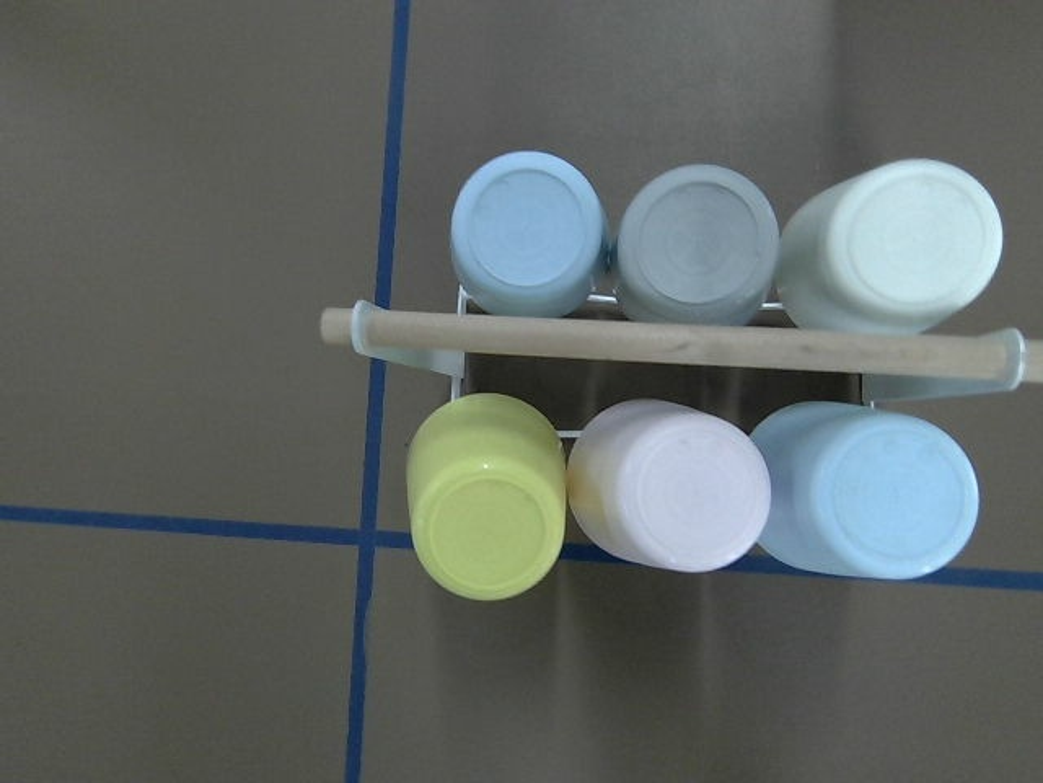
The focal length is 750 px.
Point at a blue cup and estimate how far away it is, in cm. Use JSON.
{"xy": [530, 227], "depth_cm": 28.4}
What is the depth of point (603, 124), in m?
0.44
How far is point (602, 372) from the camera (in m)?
0.43
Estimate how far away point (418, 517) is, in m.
0.28
